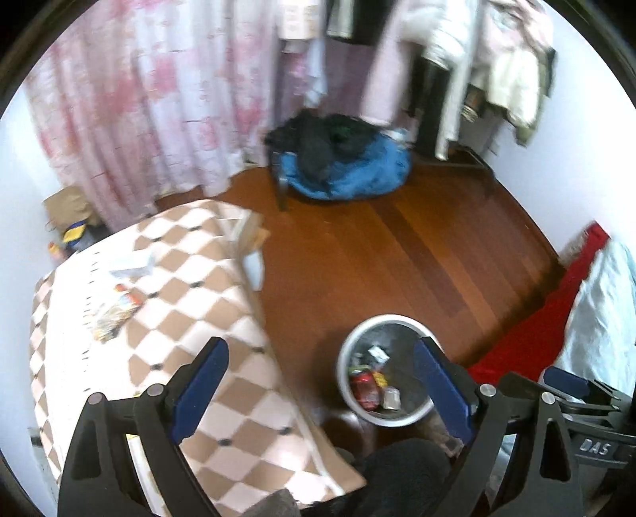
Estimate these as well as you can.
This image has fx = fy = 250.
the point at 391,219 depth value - 108 centimeters.
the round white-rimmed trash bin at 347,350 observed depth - 48 centimeters.
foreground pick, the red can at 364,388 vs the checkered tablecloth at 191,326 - The checkered tablecloth.
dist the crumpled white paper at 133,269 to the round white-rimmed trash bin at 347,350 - 43 centimeters.
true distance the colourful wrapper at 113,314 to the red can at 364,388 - 57 centimeters.
